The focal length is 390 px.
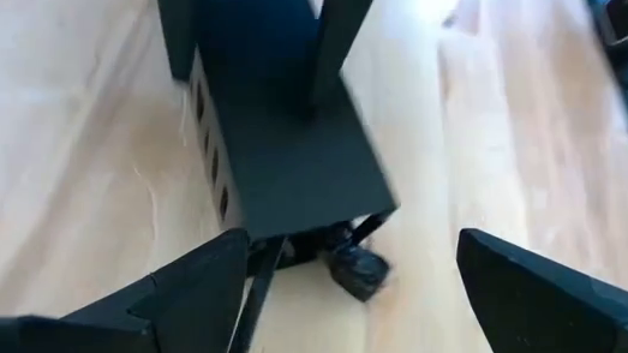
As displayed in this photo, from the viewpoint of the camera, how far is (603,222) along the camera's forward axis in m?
0.225

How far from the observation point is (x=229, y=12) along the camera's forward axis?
155 millimetres

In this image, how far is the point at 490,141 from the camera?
227 millimetres

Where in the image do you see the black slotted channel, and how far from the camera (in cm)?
[269, 118], 13.9 cm

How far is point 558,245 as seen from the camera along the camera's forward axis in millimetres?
208

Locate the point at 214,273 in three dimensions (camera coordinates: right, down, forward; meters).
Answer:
(-0.021, 0.020, 0.080)

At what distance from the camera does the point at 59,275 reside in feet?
0.444

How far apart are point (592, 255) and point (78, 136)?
26.3 cm

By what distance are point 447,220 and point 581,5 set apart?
253mm

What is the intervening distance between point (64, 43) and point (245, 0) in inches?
3.51

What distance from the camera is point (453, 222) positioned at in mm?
195

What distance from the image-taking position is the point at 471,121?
230 millimetres

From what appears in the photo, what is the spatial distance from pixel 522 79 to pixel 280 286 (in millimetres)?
212

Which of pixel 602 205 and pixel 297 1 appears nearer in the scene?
pixel 297 1

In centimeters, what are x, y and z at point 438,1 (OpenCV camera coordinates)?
(8.5, -11.9, 26.7)

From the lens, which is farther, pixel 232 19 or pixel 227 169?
pixel 232 19

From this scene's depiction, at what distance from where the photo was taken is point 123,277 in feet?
0.463

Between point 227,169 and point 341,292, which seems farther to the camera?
point 341,292
